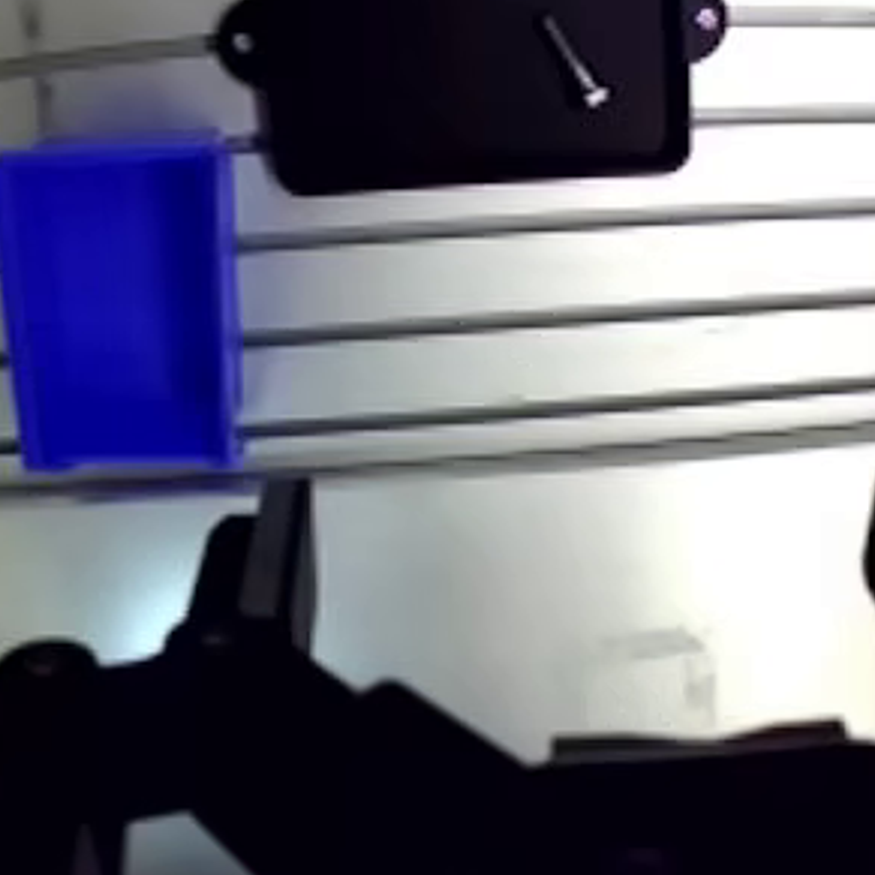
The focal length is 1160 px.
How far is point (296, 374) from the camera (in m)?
0.592
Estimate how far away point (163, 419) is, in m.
0.580
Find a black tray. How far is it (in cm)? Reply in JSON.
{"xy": [389, 28], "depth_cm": 52.4}
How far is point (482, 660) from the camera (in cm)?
64.3
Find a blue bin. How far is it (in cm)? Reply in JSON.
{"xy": [121, 302], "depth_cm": 57.0}
